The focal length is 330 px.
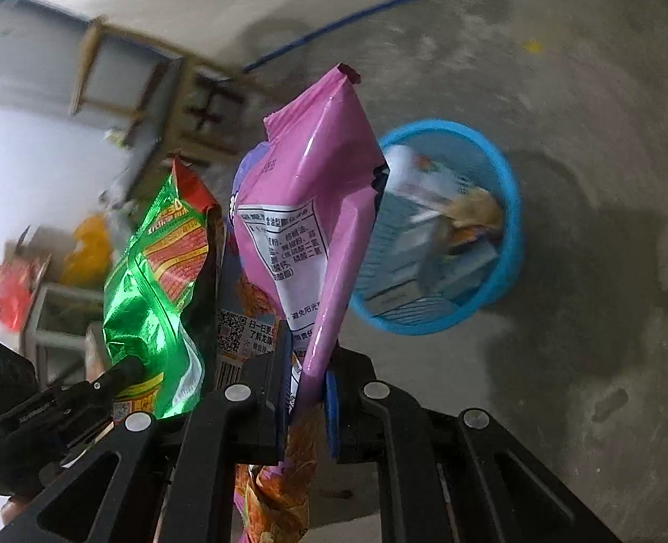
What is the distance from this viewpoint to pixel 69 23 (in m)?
0.874

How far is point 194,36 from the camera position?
1021mm

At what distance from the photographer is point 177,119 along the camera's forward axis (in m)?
0.647

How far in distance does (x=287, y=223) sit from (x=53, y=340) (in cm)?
125.9

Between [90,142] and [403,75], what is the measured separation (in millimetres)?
2129

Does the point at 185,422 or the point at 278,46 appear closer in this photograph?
the point at 185,422

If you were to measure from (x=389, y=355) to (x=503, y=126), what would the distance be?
0.478 meters

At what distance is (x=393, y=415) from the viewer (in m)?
0.076

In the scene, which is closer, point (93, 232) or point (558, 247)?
point (558, 247)

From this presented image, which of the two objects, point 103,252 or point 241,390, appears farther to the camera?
point 103,252

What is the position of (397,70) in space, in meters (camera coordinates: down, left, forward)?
(-0.484, -0.166, 0.674)

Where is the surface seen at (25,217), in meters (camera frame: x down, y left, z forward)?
(-0.337, 2.126, 1.468)

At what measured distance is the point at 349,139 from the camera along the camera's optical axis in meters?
0.087

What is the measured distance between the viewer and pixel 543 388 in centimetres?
39.9

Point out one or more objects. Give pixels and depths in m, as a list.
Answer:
- pink bag (307, 218): 0.097 m
- part-filled blue basket (508, 198): 0.287 m
- concrete floor (570, 271): 0.395 m

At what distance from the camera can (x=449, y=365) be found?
20.56 inches

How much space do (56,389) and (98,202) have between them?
2312mm

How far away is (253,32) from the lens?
0.959 meters
